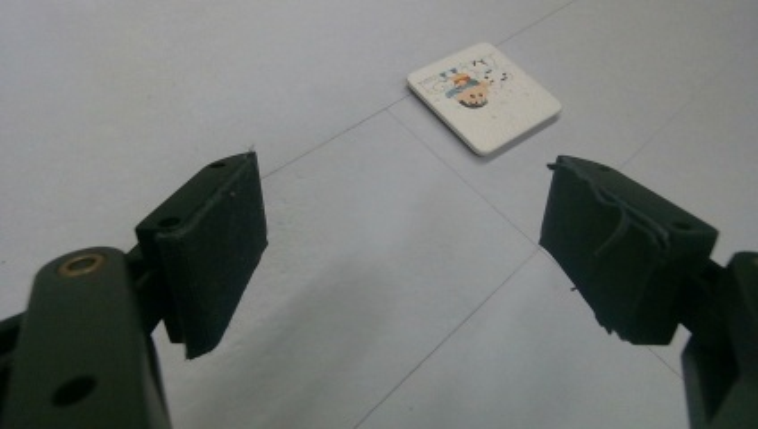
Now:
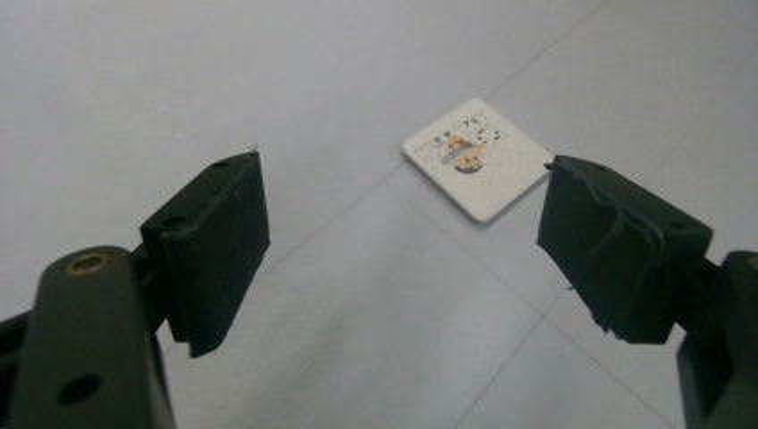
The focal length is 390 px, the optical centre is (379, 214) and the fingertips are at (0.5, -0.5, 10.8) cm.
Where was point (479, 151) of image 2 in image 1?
[485, 89]
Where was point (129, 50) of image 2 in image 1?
out of view
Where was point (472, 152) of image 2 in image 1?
[478, 89]
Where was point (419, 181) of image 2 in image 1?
[421, 112]
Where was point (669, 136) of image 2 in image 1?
[678, 97]
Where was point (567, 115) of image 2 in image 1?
[576, 68]
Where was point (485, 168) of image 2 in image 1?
[490, 105]
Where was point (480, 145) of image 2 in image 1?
[486, 84]
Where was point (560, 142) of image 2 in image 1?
[567, 91]
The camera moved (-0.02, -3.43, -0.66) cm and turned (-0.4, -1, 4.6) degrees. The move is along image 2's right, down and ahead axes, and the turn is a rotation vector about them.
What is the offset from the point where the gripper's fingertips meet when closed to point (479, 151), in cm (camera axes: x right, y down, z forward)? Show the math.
Same point in image 1: (485, 89)
Lens distortion: small
Without the rotation = (485, 89) rotated by (0.4, 1, -4.6) degrees = (482, 77)
Parallax in y = 77 - 151 = -74 px
Pixels from centre = 77 - 214 = -137 px
Depth = (focal length * move down - pixels from centre * move ahead) / parallax = (390 * (-3.43) - (-137) * (-0.66)) / (-74) = (-1337.7 - 90.42) / (-74) = -1428.12 / (-74) = 19.3 cm
Right of the camera = (x - centre x) * depth / focal length = (479 - 379) * 19.3 / 390 = 4.9 cm
Down from the camera = (y - centre y) * depth / focal length = (151 - 214) * 19.3 / 390 = -3.1 cm
From the fingertips = (right, down, depth) - fingertips = (4.9, -3.1, 19.3) - (0.5, -0.5, 10.8) = (4.4, -2.6, 8.5) cm
Between the fingers? no
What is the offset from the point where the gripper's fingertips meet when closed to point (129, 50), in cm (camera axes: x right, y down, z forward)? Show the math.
Same point in image 1: out of view, so can't triangulate
Estimated depth ~ 22.9 cm
Right of the camera ~ -14.9 cm
Down from the camera ~ -9.8 cm
From the fingertips = (right, down, depth) - fingertips = (-14.9, -9.8, 22.9) - (0.5, -0.5, 10.8) = (-15.4, -9.3, 12.1) cm
Between the fingers? no
